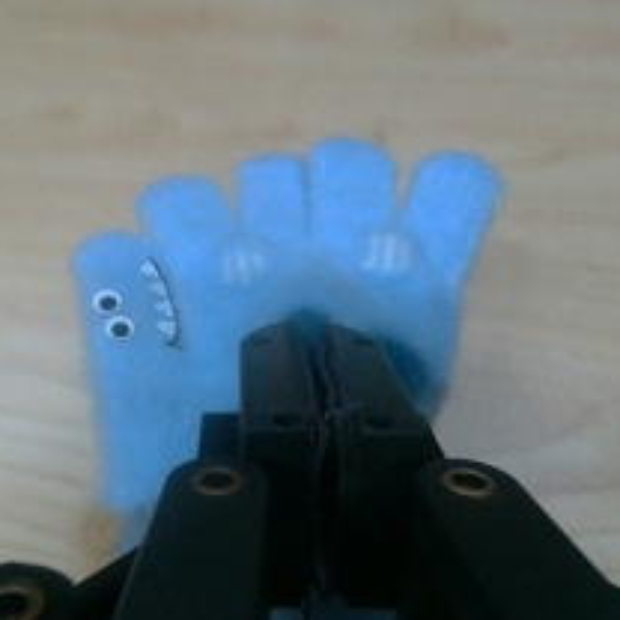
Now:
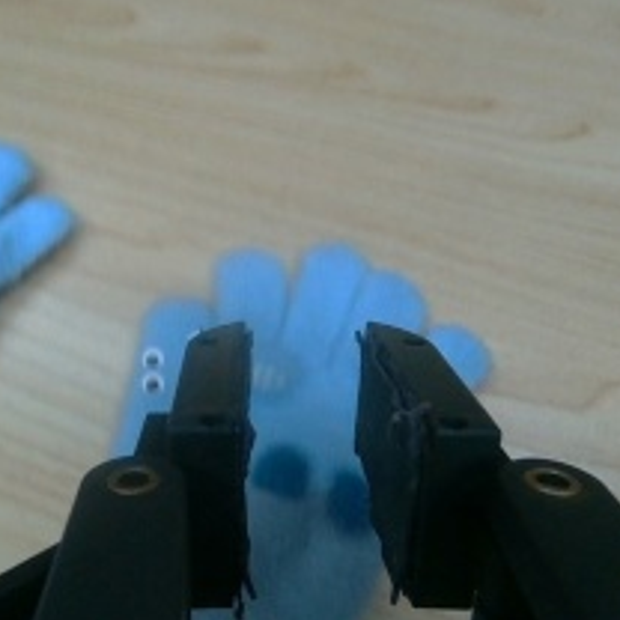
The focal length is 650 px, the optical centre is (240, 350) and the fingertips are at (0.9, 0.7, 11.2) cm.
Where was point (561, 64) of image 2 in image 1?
[357, 79]
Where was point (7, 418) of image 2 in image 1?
out of view
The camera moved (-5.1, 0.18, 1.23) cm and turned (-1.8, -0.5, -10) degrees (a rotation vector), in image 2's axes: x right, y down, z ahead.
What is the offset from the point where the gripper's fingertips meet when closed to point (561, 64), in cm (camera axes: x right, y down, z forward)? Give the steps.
Same point in image 1: (357, 79)
Lens distortion: small
With the camera's turn undone = (357, 79) rotated by (1.8, 0.5, 10) degrees = (412, 80)
Shift in x = 412 − 561 = -149 px
Pixels from centre = 412 − 240 = 172 px
Depth = (focal length × move right − pixels from centre × move ahead) ÷ shift = (650 × (-5.1) − 172 × 1.23) ÷ (-149) = (-3315 − 211.56) ÷ (-149) = -3526.56 ÷ (-149) = 23.7 cm
Right of the camera ≈ 11.8 cm
Down from the camera ≈ -10.5 cm
From the fingertips = (right, down, depth) − fingertips = (11.8, -10.5, 23.7) − (0.9, 0.7, 11.2) = (10.9, -11.2, 12.5) cm
Between the fingers? no
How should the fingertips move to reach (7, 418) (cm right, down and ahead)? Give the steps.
Same point in image 1: out of view, so can't triangulate
Depth by eye ≈ 16.8 cm
Right of the camera = (x − centre x) × depth ÷ focal length = (7 − 240) × 16.8 ÷ 650 = -6.0 cm
Down from the camera = (y − centre y) × depth ÷ focal length = (418 − 350) × 16.8 ÷ 650 = 1.8 cm
From the fingertips = (right, down, depth) − fingertips = (-6.0, 1.8, 16.8) − (0.9, 0.7, 11.2) = (-6.9, 1.1, 5.6) cm
Between the fingers? no
